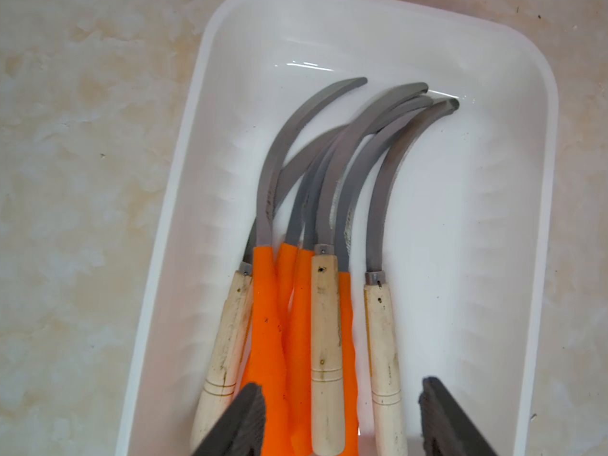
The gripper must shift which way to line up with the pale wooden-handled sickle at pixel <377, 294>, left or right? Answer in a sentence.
To grasp the pale wooden-handled sickle at pixel <377, 294>, the jaws have to slide right.
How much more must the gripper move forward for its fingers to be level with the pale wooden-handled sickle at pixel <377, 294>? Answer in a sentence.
The along-axis distance from the fingertips to the pale wooden-handled sickle at pixel <377, 294> works out to 0.142 metres.
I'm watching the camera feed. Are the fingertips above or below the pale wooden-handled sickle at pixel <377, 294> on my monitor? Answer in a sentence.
The fingertips appear below the pale wooden-handled sickle at pixel <377, 294> in the picture.
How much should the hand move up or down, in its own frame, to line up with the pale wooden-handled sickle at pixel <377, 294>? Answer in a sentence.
In the gripper frame, the vertical correction needed to align with the pale wooden-handled sickle at pixel <377, 294> is 0.076 metres down.
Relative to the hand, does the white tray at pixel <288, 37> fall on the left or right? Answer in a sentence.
In the photo, the white tray at pixel <288, 37> is found to the left of the gripper.
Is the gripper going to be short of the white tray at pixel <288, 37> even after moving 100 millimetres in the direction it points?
yes
